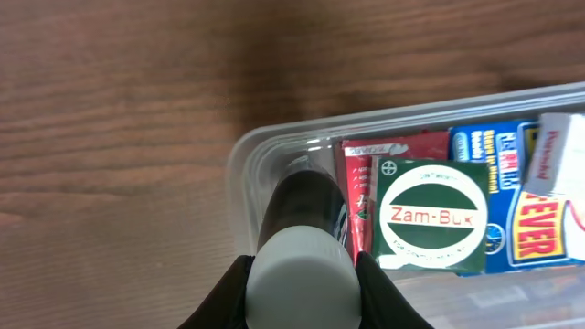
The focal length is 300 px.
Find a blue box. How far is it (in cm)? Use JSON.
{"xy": [528, 218], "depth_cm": 19.6}
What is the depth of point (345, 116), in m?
0.216
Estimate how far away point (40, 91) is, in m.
0.216
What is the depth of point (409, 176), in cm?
15.8
